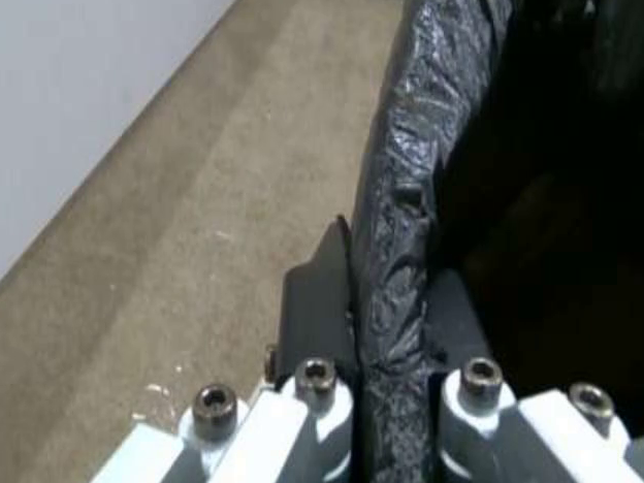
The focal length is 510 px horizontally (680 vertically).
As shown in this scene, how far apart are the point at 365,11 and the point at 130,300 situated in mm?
1040

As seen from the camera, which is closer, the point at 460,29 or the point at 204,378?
the point at 460,29

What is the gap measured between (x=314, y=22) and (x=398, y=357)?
1.32 m

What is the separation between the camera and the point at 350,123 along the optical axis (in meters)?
1.02

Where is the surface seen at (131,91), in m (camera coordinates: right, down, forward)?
(-0.315, -0.186, 0.833)

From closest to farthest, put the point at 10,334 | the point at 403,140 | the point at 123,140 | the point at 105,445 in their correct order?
the point at 403,140, the point at 105,445, the point at 10,334, the point at 123,140

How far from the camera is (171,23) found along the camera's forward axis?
94.9 cm

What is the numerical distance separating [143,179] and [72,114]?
0.14 m

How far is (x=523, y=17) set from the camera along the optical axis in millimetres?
149

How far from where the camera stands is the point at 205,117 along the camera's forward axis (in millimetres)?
949

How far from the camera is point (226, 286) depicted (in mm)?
679

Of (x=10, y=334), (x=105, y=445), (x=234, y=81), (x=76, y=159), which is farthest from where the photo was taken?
(x=234, y=81)

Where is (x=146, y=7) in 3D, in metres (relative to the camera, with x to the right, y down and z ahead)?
(-0.293, -0.292, 0.841)

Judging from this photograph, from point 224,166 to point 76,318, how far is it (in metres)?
0.33

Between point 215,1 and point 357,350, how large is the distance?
1.15 metres

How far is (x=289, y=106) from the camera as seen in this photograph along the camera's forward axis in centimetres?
102.4

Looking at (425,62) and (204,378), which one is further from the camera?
(204,378)

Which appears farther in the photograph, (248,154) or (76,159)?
(248,154)

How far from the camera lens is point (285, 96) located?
1046 millimetres

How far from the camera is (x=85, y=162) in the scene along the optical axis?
731 mm

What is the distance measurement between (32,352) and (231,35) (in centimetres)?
78.6

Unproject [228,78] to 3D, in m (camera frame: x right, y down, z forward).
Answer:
(-0.195, -0.255, 1.058)

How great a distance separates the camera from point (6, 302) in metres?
0.60
